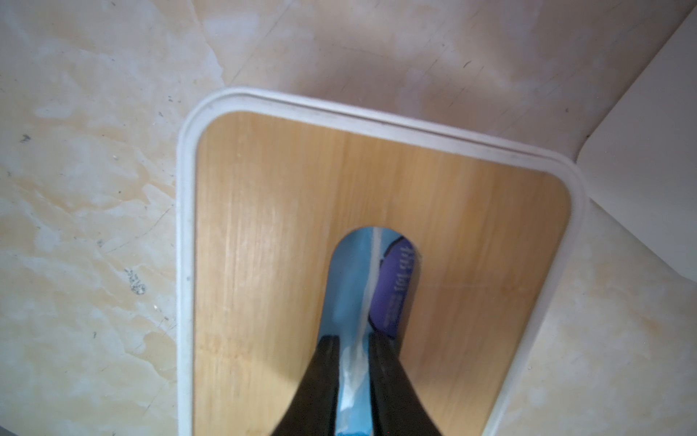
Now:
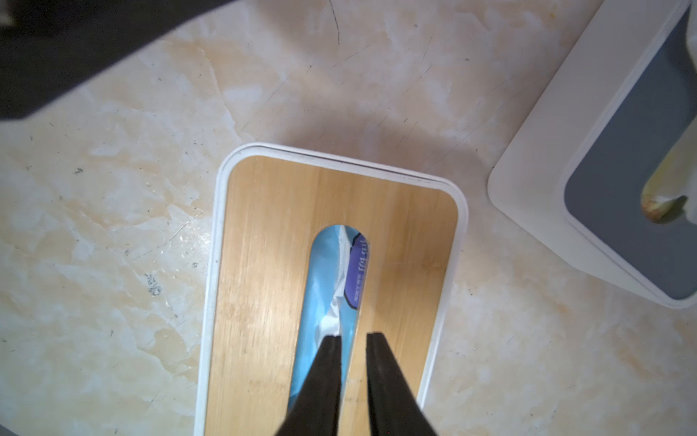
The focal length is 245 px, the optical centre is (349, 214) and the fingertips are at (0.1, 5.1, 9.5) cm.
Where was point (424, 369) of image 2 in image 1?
[485, 428]
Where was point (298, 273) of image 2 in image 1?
[311, 297]
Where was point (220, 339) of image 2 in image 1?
[203, 380]
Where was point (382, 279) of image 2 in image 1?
[437, 307]
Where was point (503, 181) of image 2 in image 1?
[602, 158]
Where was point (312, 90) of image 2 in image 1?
[330, 18]
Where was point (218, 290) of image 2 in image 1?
[195, 317]
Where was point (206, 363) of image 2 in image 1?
[187, 407]
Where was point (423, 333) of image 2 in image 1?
[490, 381]
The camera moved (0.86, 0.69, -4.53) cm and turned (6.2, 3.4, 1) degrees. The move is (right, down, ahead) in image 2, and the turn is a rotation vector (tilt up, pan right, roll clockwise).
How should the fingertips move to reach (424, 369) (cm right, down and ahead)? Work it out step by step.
Same point in image 1: (485, 428)
Lens distortion: small
Without the rotation = (485, 428) rotated by (-6.2, -3.4, -1) degrees = (484, 469)
Shift in y = 469 - 369 = 100 px
Pixels from centre = 469 - 214 = 255 px
Depth = (focal length × move down - pixels from centre × move ahead) / shift = (245 × 0.69 - 255 × (-4.53)) / 100 = (169.05 - (-1155.15)) / 100 = 1324.2 / 100 = 13.2 cm
Right of the camera ≈ 4.0 cm
Down from the camera ≈ 7.7 cm
From the fingertips = (right, down, depth) - fingertips = (4.0, 7.7, 13.2) - (0.1, 5.1, 9.5) = (3.9, 2.6, 3.7) cm
Would the fingertips close on that exact spot? no
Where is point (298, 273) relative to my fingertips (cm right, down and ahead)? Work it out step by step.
Same point in image 1: (311, 297)
Lens distortion: small
Without the rotation = (311, 297) rotated by (-6.2, -3.4, -1) degrees = (296, 330)
Shift in y = 330 - 273 = 57 px
Pixels from centre = 330 - 214 = 116 px
Depth = (focal length × move down - pixels from centre × move ahead) / shift = (245 × 0.69 - 116 × (-4.53)) / 57 = (169.05 - (-525.48)) / 57 = 694.53 / 57 = 12.2 cm
Right of the camera ≈ -2.6 cm
Down from the camera ≈ 2.7 cm
From the fingertips = (right, down, depth) - fingertips = (-2.6, 2.7, 12.2) - (0.1, 5.1, 9.5) = (-2.7, -2.4, 2.7) cm
Would the fingertips close on that exact spot? no
